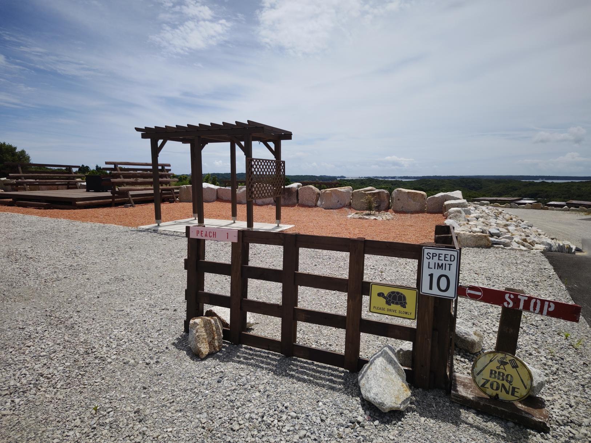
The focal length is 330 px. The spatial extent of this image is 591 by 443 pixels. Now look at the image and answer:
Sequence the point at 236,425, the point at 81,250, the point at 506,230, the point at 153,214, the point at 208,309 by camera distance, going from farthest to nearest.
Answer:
the point at 153,214
the point at 506,230
the point at 81,250
the point at 208,309
the point at 236,425

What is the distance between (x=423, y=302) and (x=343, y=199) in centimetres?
1178

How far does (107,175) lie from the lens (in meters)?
18.7

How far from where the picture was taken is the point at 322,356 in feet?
10.6

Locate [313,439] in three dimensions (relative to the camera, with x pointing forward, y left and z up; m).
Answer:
(2.31, -0.12, -1.53)

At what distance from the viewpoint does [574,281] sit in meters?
5.60

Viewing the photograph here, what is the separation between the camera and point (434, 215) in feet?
41.3

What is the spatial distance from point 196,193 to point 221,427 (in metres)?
8.72

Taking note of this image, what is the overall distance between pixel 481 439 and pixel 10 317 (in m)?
5.24

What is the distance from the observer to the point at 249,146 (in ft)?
30.4

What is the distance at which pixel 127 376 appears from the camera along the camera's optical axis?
9.99 feet

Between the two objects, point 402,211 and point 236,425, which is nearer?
point 236,425

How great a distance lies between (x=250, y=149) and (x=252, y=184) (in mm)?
975

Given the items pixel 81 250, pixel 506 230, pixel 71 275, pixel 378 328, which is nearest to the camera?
pixel 378 328

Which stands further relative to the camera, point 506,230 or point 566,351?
point 506,230

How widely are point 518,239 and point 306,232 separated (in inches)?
206

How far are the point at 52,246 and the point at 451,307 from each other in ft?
26.8

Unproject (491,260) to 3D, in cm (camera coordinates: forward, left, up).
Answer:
(671, -399, -80)

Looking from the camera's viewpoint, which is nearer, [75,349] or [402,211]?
[75,349]

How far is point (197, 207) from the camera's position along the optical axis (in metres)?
11.4

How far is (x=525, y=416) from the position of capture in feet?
8.06

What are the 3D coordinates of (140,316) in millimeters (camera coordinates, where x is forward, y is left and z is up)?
(4234, 1987, -1226)

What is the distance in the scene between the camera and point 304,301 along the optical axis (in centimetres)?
468
